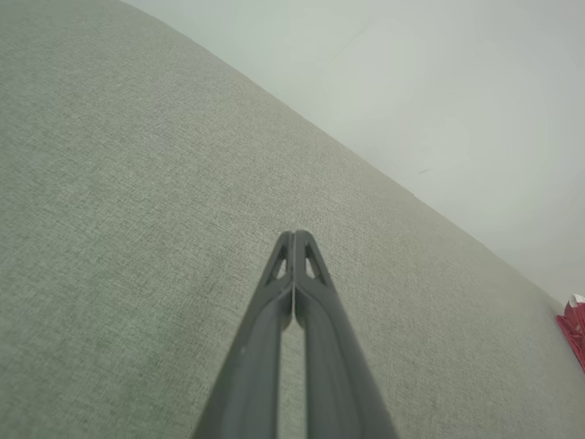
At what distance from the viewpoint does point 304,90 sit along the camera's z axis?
58.6cm

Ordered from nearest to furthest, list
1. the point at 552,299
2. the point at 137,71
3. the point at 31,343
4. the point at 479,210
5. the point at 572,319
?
1. the point at 31,343
2. the point at 137,71
3. the point at 572,319
4. the point at 552,299
5. the point at 479,210

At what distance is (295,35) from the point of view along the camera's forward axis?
0.536 meters

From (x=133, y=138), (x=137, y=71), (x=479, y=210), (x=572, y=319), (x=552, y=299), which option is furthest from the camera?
(x=479, y=210)

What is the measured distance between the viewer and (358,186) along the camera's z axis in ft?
1.186

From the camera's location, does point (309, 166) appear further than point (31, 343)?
Yes

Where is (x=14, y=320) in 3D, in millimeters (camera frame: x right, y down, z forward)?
(-124, 45, 124)

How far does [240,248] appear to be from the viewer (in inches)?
8.06

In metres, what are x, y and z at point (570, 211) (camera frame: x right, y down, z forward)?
(0.608, -0.019, 0.632)

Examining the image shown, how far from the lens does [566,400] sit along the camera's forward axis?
31.5cm

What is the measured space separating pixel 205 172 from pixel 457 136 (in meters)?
0.547

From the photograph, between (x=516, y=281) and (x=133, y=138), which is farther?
(x=516, y=281)

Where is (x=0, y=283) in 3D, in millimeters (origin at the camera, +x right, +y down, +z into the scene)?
(-135, 29, 128)

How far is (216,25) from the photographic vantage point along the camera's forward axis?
0.545 meters

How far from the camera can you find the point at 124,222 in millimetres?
174

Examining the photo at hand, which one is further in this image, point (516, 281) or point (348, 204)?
point (516, 281)

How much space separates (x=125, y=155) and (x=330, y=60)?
0.463 meters

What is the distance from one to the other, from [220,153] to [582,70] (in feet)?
2.096

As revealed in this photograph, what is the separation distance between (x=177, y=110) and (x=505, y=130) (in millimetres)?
599

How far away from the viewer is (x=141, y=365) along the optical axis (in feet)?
0.455

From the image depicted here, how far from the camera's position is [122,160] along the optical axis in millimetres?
200

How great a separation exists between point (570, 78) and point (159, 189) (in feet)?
2.250

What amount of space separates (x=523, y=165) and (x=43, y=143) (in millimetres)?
755
